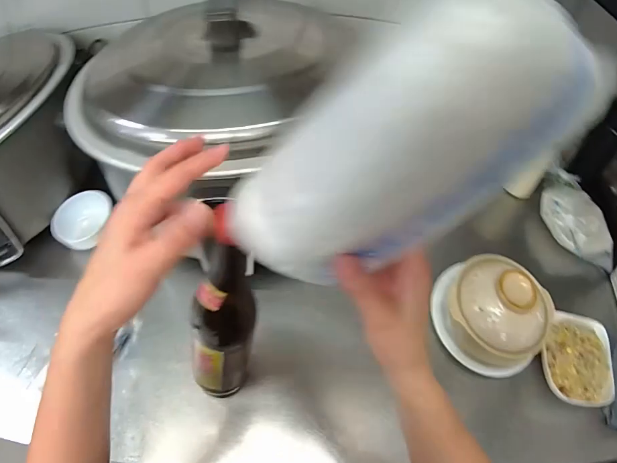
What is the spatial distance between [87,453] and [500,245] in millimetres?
819

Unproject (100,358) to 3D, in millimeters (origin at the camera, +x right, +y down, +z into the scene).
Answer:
(-130, 76, 226)

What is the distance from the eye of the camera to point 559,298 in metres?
0.701

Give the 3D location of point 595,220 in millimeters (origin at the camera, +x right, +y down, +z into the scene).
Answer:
(545, -49, 650)

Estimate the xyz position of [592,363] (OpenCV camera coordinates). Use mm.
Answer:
(437, 171, 492)

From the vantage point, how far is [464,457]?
30.1 cm

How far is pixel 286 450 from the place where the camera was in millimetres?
643

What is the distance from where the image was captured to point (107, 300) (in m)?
0.212

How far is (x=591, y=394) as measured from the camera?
0.481 m

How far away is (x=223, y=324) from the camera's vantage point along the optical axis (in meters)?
0.387

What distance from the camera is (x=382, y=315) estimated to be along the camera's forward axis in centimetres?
28.2

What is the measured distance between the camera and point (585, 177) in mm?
813

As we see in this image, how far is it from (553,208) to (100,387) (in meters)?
0.774

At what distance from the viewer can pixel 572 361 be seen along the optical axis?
1.612 ft
